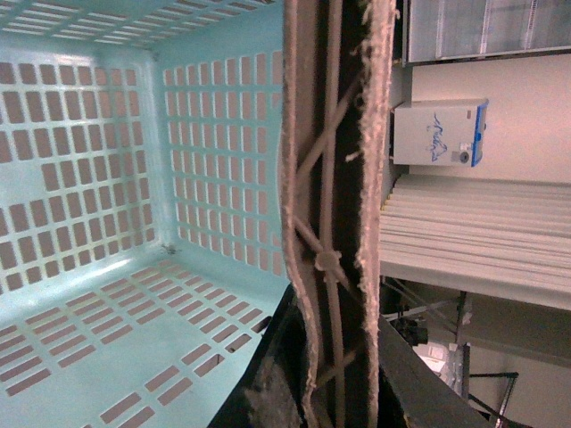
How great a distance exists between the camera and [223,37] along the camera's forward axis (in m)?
0.269

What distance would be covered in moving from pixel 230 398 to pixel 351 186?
4.5 cm

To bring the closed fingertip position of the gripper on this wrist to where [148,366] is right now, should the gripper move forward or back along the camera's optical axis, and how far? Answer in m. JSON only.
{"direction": "forward", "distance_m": 0.155}

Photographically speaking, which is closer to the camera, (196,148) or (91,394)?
(91,394)

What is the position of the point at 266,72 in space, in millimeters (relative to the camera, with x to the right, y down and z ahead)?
(-14, -108, 262)

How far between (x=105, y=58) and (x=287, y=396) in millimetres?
316

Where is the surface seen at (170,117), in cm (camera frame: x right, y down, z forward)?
(-10.7, -9.5, 33.2)

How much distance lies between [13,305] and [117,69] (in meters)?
0.211

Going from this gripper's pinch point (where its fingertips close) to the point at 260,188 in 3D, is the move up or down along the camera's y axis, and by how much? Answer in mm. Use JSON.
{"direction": "up", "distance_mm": 44}

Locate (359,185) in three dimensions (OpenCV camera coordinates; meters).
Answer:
(0.015, -0.007, 0.071)

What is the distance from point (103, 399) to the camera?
9.11 inches

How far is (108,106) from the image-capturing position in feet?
0.992

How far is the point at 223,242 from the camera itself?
342 mm

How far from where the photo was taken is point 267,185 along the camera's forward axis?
295 mm

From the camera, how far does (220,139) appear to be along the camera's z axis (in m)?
0.308

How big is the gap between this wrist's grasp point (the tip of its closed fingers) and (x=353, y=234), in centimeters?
3.3

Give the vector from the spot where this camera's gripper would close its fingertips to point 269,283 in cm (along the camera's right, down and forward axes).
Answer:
(-2.4, 4.0, 22.0)

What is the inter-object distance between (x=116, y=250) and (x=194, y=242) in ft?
0.242

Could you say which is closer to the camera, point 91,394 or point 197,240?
point 91,394

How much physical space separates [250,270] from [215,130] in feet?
0.426

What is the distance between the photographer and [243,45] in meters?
0.263

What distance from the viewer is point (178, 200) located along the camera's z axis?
1.178ft

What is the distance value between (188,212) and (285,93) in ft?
0.988

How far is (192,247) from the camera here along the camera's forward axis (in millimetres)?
367
